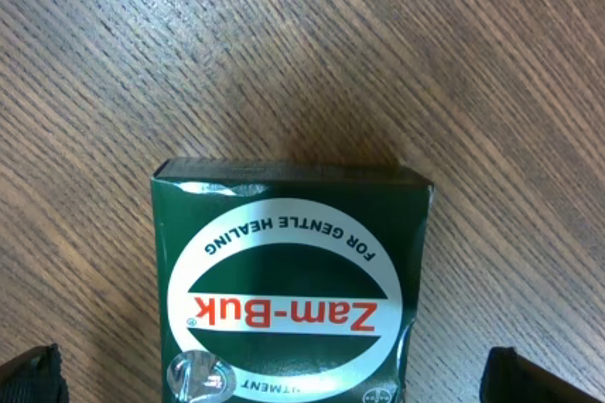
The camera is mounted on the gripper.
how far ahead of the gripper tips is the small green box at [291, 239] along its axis 0.022 m
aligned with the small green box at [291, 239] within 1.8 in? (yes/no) yes
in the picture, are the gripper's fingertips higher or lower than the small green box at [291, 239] lower
